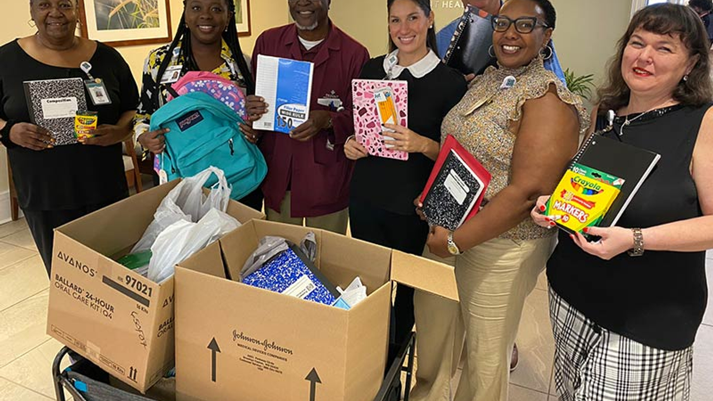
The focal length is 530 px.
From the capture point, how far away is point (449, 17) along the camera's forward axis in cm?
558

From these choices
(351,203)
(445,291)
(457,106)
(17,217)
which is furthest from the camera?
(17,217)

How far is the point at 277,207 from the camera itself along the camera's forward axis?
2.14 metres

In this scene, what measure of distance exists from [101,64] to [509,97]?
62.7 inches

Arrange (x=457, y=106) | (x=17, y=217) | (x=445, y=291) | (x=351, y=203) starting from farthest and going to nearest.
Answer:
1. (x=17, y=217)
2. (x=351, y=203)
3. (x=457, y=106)
4. (x=445, y=291)

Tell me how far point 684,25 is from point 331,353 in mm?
1038

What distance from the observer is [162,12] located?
468 centimetres

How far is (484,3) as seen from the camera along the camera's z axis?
2088 mm

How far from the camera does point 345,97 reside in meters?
2.02

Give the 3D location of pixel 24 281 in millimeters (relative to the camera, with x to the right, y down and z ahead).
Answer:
(-1867, 455, 2990)

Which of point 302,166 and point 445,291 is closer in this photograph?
point 445,291

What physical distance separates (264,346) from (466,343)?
115 cm

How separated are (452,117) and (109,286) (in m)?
1.01

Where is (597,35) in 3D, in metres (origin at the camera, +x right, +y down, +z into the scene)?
(2.38, -1.63, 5.25)

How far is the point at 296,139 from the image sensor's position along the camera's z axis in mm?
1922

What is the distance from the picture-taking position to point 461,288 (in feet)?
5.61

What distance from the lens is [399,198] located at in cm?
176

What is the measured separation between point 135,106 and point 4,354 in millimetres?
1243

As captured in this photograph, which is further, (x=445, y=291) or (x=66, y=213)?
(x=66, y=213)

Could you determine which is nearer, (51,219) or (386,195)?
(386,195)

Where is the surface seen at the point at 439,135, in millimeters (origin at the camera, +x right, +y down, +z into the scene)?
(269, -211, 1724)

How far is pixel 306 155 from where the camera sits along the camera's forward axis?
2.04m
